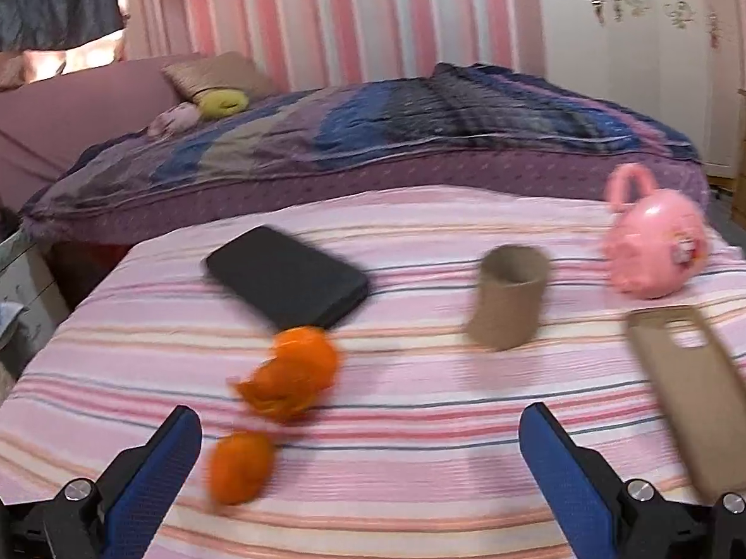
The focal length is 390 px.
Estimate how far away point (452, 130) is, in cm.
76.7
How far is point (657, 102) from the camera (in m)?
1.569
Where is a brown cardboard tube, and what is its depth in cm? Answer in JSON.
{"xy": [524, 276], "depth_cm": 21.7}
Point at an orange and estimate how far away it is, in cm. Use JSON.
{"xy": [239, 467], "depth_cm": 16.7}
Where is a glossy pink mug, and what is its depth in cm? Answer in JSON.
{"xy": [654, 244], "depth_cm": 21.2}
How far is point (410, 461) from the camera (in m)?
0.176
